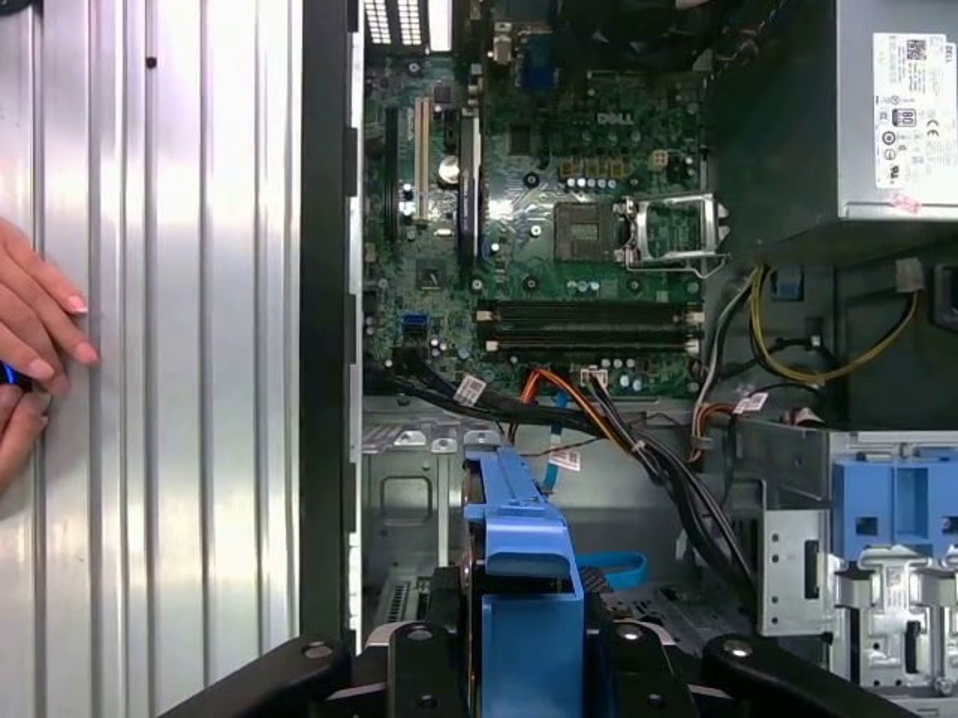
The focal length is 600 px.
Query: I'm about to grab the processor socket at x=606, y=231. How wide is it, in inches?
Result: 1.7 in
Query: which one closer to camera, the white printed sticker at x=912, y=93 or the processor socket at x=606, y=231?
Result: the white printed sticker
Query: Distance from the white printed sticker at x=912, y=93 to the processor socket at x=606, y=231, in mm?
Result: 187 mm
